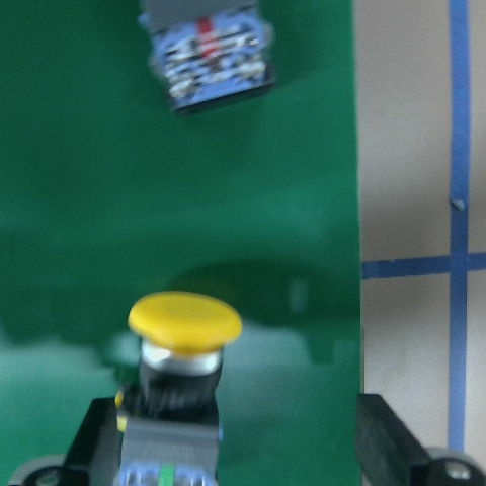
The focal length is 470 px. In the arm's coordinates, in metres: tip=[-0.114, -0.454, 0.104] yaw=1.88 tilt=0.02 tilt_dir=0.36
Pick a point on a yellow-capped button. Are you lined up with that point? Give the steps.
Yellow-capped button: at (186, 323)
Going straight down, the gripper lands at: (227, 367)
Offset right in the picture ~ -0.016 m
Offset up in the picture ~ 0.026 m
Picture right, in the arm's axes = (cos(yaw), sin(yaw)) = (cos(1.88), sin(1.88)) = (-0.304, 0.953)
Picture up, in the arm's axes = (-sin(yaw), cos(yaw)) = (-0.953, -0.304)
Move = offset right * picture right + offset up * picture up = -0.016 * (-0.304, 0.953) + 0.026 * (-0.953, -0.304) = (-0.020, -0.023) m
Goal = tip + move = (-0.114, -0.454) + (-0.020, -0.023) = (-0.134, -0.477) m
Distance to move = sqrt((-0.020)**2 + (-0.023)**2) = 0.030 m
Lined up (within 0.02 m)? 0.030 >= 0.02, so no
